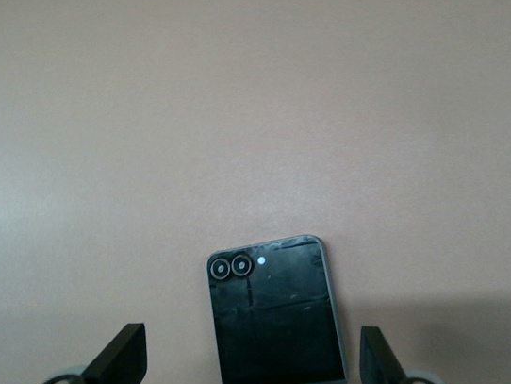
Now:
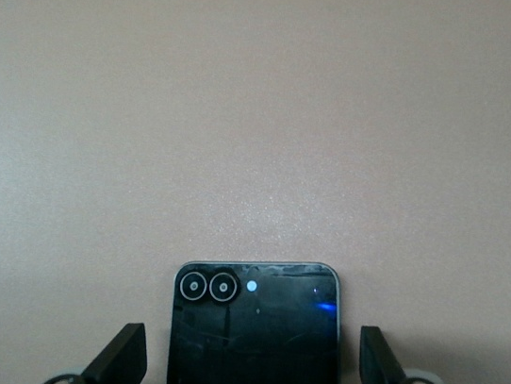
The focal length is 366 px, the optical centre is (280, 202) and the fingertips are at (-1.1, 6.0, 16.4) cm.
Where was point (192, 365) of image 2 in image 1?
[232, 323]
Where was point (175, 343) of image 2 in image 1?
[216, 312]
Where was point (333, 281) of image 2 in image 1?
[317, 246]
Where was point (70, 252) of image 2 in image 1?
[124, 263]
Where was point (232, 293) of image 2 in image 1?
[248, 269]
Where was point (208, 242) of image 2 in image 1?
[225, 235]
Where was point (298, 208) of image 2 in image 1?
[285, 198]
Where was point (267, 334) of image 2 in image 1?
[278, 291]
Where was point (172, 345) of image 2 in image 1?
[214, 314]
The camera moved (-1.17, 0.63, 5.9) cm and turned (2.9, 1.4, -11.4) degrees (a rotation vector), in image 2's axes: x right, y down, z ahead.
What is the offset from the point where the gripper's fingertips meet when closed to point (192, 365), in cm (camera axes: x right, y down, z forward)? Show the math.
Same point in image 1: (232, 323)
Lens distortion: small
With the camera's turn undone = (232, 323) rotated by (-2.9, -1.4, 11.4) degrees = (197, 331)
Disparity in y = 331 − 365 = -34 px
Pixels from centre = 331 − 202 = 129 px
Depth = (focal length × move down − pixels from centre × move ahead) ÷ disparity = (366 × 0.63 − 129 × 5.9) ÷ (-34) = (230.58 − 761.1) ÷ (-34) = -530.52 ÷ (-34) = 15.6 cm
Right of the camera = (x − centre x) × depth ÷ focal length = (192 − 280) × 15.6 ÷ 366 = -3.8 cm
Down from the camera = (y − centre y) × depth ÷ focal length = (365 − 202) × 15.6 ÷ 366 = 6.9 cm
From the fingertips = (right, down, depth) − fingertips = (-3.8, 6.9, 15.6) − (-1.1, 6.0, 16.4) = (-2.7, 0.9, -0.8) cm
Between the fingers? maybe
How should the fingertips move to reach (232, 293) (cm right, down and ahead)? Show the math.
Same point in image 1: (248, 269)
Lens distortion: small, but the parallax is too slight for a reliable depth
Depth ≈ 16.3 cm
Right of the camera = (x − centre x) × depth ÷ focal length = (232 − 280) × 16.3 ÷ 366 = -2.1 cm
Down from the camera = (y − centre y) × depth ÷ focal length = (293 − 202) × 16.3 ÷ 366 = 4.1 cm
From the fingertips = (right, down, depth) − fingertips = (-2.1, 4.1, 16.3) − (-1.1, 6.0, 16.4) = (-1.0, -1.9, -0.1) cm
Between the fingers? no
